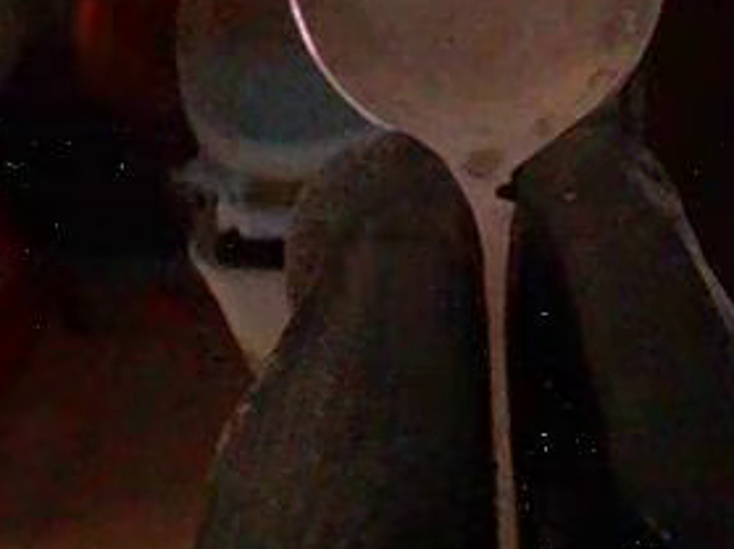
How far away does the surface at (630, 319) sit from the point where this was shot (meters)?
The depth of the surface at (630, 319) is 0.069 metres.
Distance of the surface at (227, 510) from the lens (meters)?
The image puts the surface at (227, 510) at a depth of 0.064 metres.
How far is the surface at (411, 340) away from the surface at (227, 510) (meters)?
From the surface at (411, 340) to the surface at (227, 510) it is 0.015 metres.
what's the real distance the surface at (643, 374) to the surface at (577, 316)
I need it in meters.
Measured point to point, the surface at (643, 374) and the surface at (577, 316) are 0.007 metres apart.
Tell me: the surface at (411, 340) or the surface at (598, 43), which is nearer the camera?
When the surface at (411, 340) and the surface at (598, 43) are compared by distance to the camera, the closer is the surface at (411, 340).
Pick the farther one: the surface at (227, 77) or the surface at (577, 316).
Between the surface at (227, 77) and the surface at (577, 316), the greater distance from the camera belongs to the surface at (227, 77).
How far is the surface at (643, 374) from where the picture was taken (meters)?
The surface at (643, 374) lies at roughly 0.066 metres from the camera.
